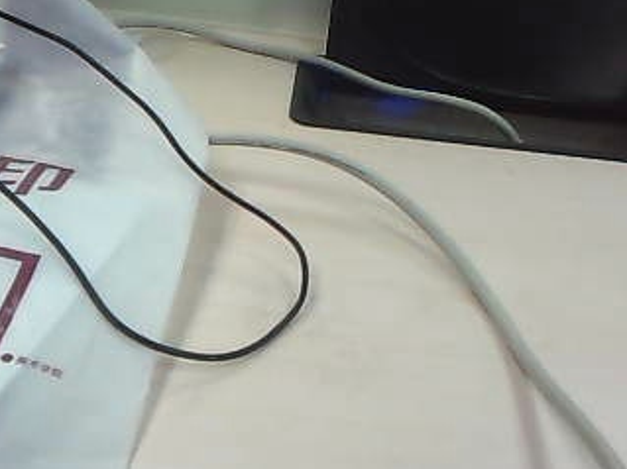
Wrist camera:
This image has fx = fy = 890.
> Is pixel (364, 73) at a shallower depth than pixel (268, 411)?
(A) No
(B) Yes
A
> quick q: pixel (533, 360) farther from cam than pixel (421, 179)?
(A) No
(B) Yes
A
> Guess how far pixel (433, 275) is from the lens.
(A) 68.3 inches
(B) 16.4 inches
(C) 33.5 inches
B
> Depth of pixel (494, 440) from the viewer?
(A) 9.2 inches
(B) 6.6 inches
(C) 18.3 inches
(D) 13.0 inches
D
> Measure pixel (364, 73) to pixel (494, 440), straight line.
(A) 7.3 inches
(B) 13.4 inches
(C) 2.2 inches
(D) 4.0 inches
B
